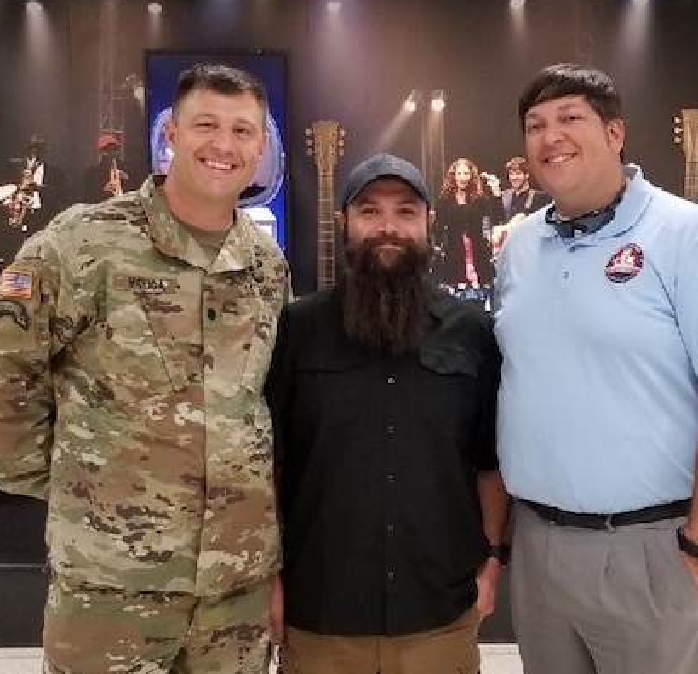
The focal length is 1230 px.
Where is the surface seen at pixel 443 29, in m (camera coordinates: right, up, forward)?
(0.36, 1.17, 4.71)

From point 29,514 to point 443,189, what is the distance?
1.98 m

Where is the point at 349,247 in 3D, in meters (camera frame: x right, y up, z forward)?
(0.00, 0.16, 2.21)

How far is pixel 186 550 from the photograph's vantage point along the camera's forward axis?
2.08 metres

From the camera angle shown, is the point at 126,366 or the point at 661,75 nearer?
the point at 126,366

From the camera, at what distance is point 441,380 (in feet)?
7.21

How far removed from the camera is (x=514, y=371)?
219cm

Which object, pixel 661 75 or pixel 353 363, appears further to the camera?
pixel 661 75

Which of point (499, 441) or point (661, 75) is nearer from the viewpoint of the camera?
point (499, 441)

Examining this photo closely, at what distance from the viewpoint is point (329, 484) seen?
2186 mm

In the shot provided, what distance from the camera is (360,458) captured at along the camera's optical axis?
218 cm

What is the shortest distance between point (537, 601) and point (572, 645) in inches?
3.9

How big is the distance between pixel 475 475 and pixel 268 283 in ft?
1.76

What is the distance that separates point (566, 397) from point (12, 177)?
122 inches

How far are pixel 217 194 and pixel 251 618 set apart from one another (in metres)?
0.76

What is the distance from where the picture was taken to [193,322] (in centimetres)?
210

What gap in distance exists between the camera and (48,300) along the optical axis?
2068 mm

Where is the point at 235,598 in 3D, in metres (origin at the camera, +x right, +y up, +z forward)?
(-0.20, -0.47, 2.19)

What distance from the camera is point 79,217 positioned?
2.13 m

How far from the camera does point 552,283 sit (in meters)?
2.17

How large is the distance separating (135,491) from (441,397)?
0.56m
